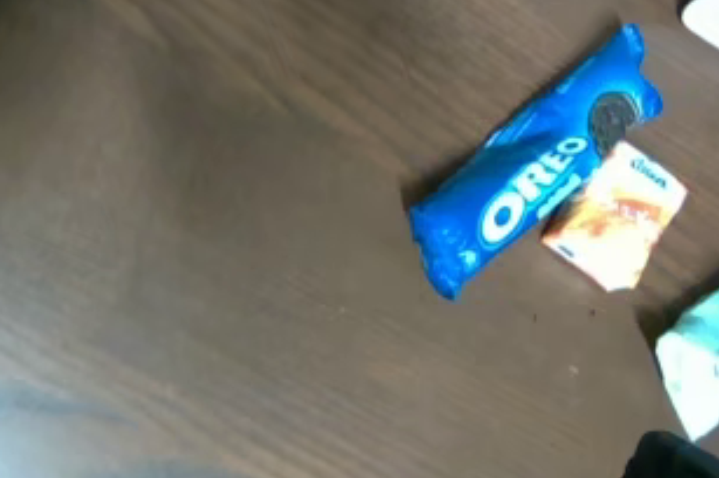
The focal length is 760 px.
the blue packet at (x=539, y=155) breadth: 0.054m
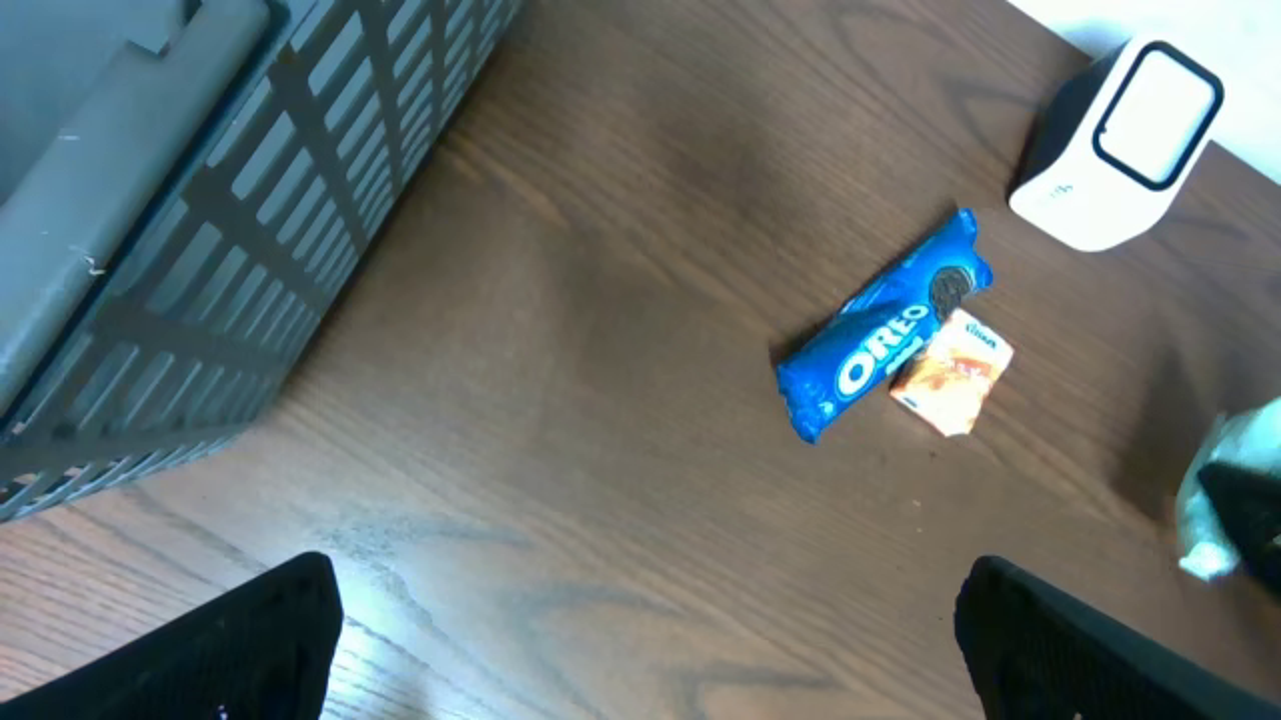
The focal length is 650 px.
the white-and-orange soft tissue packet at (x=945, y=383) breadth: 0.050m
